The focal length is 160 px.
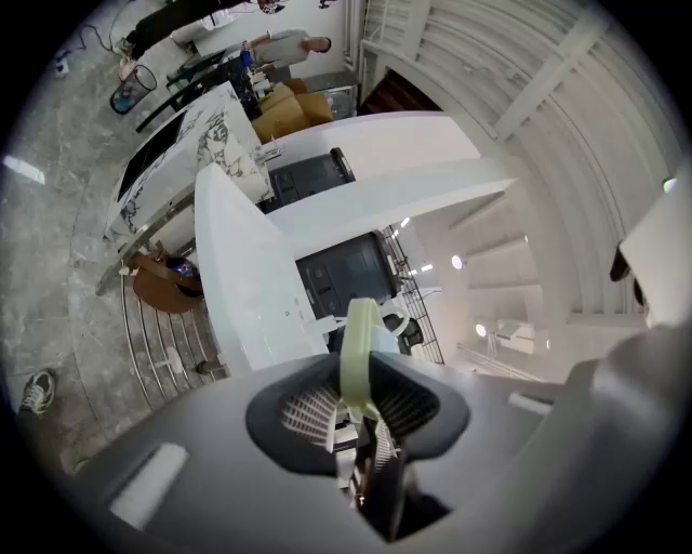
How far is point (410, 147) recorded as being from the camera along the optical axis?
4.522ft

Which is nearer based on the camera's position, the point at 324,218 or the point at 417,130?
the point at 324,218

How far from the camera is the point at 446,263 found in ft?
17.911

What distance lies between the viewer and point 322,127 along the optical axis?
1.103 m

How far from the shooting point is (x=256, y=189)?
2.120ft

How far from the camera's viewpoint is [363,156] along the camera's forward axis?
1313mm

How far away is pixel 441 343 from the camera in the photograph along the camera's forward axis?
5543mm

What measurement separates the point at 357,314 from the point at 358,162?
1.608 m

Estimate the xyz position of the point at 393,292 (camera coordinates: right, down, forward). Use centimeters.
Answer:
(30.4, 11.8, 110.2)

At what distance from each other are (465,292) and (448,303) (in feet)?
2.984

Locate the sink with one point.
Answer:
(243, 272)

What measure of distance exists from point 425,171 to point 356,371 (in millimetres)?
1032

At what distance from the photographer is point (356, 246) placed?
103.2 centimetres

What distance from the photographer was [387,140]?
4.318ft

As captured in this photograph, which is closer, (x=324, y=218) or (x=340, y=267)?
(x=324, y=218)

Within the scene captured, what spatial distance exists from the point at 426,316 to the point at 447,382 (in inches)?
251.15

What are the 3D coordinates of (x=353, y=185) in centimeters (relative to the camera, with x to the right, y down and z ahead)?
(1.9, -45.2, 75.1)
